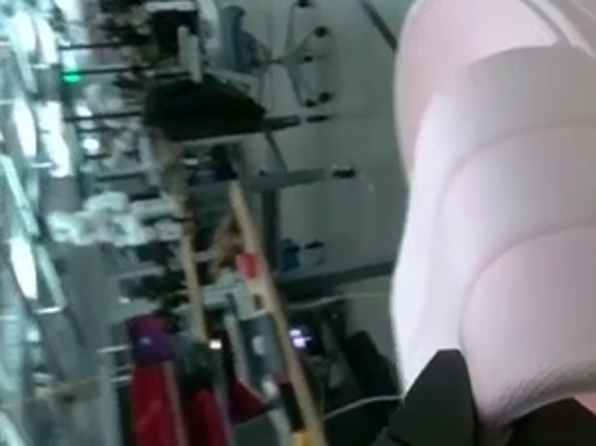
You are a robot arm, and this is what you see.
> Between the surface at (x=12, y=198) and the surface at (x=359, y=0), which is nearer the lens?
Should be the surface at (x=359, y=0).
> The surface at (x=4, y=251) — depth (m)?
Close to 5.10 meters.
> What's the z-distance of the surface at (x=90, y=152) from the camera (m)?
Roughly 5.33 meters from the viewpoint.
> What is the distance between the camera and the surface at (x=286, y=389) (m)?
Somewhere near 2.15 meters.
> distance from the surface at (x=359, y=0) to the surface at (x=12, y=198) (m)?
approx 3.18 meters
